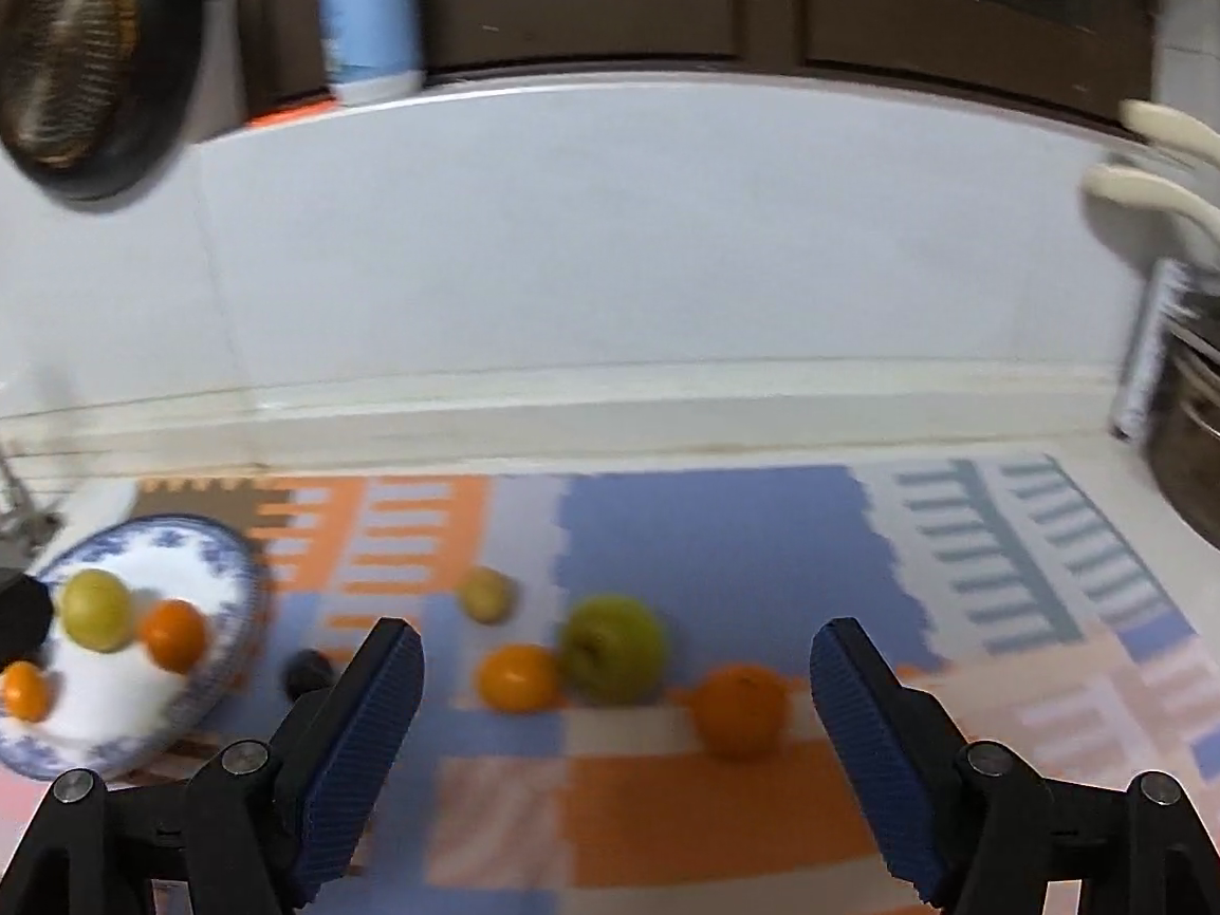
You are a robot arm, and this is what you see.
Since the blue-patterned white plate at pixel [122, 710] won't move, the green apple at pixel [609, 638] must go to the left in the image to meet it.
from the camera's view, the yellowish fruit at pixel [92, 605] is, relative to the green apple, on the left.
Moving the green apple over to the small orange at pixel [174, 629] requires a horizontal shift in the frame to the left.
